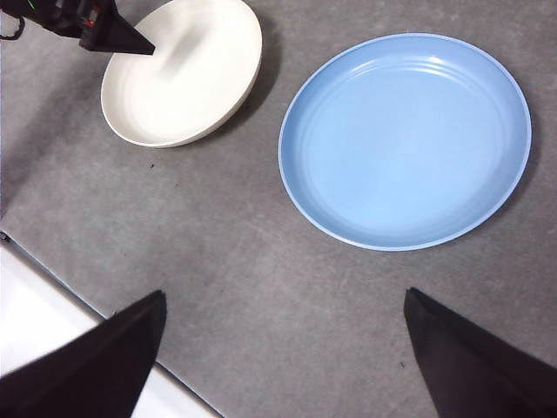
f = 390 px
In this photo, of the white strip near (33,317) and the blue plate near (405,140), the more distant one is the white strip.
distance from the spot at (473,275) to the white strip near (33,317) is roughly 42cm
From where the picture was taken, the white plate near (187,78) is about 44cm away.
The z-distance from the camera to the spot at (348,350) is 30cm.
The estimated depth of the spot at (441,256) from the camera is 30cm.
